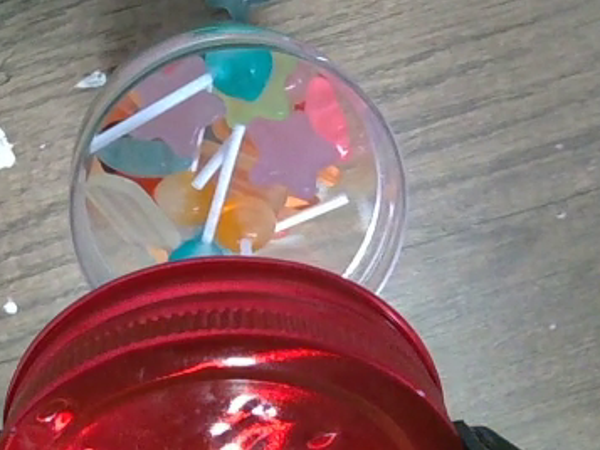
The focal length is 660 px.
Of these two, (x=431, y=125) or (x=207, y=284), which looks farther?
(x=431, y=125)

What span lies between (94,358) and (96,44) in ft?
0.552

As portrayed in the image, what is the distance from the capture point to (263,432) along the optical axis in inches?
3.00

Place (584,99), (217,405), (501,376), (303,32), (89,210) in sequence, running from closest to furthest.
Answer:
(217,405)
(89,210)
(303,32)
(584,99)
(501,376)

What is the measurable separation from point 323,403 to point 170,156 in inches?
3.24

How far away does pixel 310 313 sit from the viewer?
76mm

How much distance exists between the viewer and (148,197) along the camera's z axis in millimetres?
146

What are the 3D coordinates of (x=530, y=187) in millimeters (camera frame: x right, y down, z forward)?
(87, -14, 262)

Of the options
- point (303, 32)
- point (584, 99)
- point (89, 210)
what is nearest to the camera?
point (89, 210)

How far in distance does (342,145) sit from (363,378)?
89mm

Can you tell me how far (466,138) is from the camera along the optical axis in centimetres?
25.1

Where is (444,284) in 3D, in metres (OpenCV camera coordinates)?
(0.056, 0.024, 0.269)

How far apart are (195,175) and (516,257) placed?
0.167 m

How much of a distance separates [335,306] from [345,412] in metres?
0.012

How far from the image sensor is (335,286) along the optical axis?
8.3 centimetres

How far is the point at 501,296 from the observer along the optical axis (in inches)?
10.85

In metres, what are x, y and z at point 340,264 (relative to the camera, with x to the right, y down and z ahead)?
(0.010, 0.010, 0.166)

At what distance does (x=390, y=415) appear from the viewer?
0.253 feet

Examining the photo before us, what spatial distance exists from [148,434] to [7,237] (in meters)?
0.179

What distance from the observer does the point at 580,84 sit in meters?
0.252

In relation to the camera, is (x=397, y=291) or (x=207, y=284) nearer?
(x=207, y=284)

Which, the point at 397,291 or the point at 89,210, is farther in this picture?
the point at 397,291

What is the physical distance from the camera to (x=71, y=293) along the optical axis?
0.239 meters
